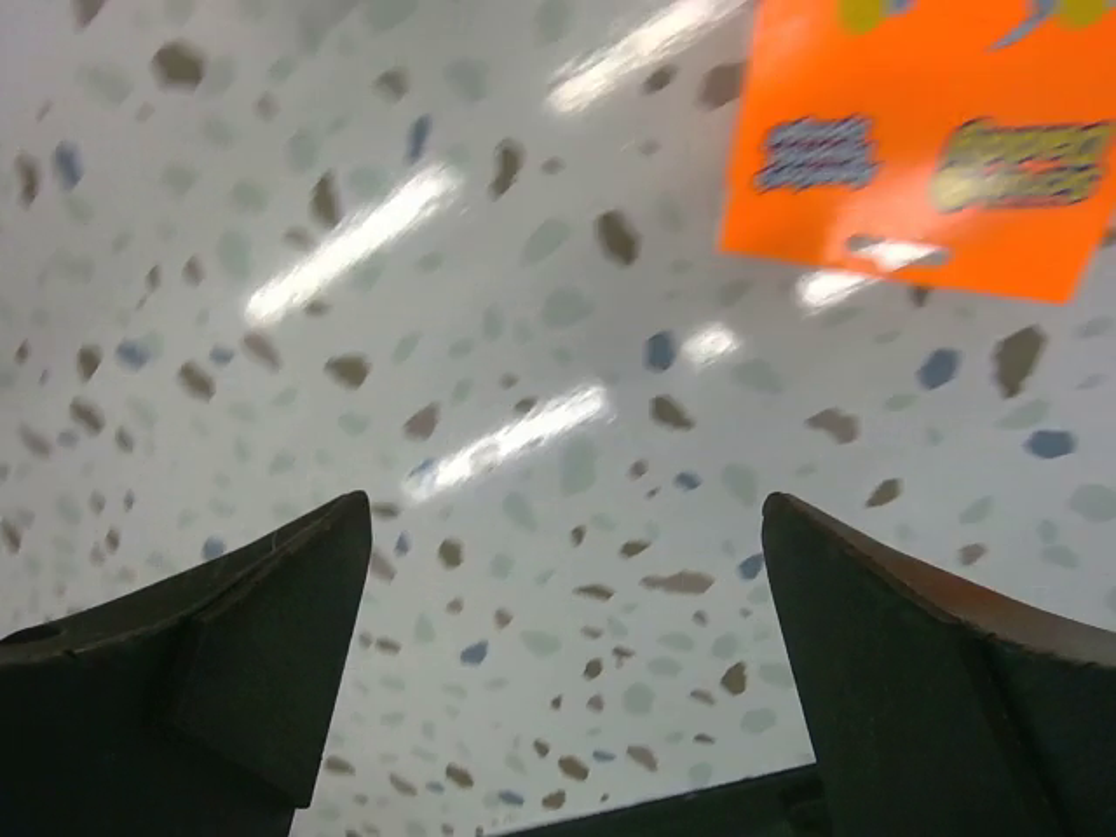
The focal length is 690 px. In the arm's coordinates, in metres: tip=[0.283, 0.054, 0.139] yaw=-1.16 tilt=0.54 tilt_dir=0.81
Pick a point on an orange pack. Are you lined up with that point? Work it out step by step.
Orange pack: pixel (928, 140)
Where the gripper would land: (643, 356)
Offset right in the picture ~ 0.078 m
Offset up in the picture ~ 0.077 m
Picture right, in the arm's axes = (cos(yaw), sin(yaw)) = (cos(-1.16), sin(-1.16)) = (0.399, -0.917)
Picture up, in the arm's axes = (-sin(yaw), cos(yaw)) = (0.917, 0.399)
Move = offset right * picture right + offset up * picture up = 0.078 * (0.399, -0.917) + 0.077 * (0.917, 0.399) = (0.102, -0.041) m
Target = tip + move = (0.283, 0.054) + (0.102, -0.041) = (0.385, 0.013) m
Distance to move = sqrt(0.102**2 + (-0.041)**2) = 0.110 m
Lined up (within 0.02 m)? 0.110 >= 0.02, so no
